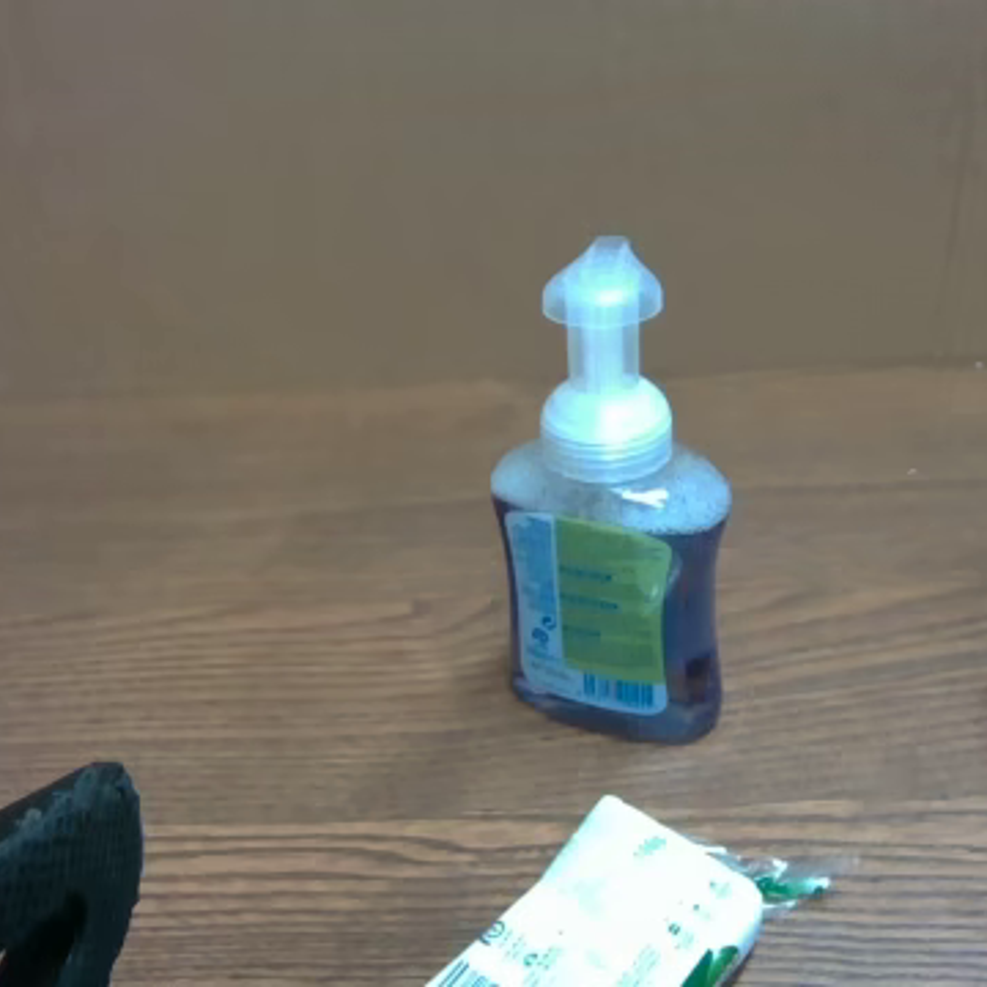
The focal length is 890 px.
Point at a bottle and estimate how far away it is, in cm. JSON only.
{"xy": [612, 497], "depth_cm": 28.0}
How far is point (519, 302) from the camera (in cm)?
59.1
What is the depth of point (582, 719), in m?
0.328
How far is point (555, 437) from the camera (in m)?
0.282
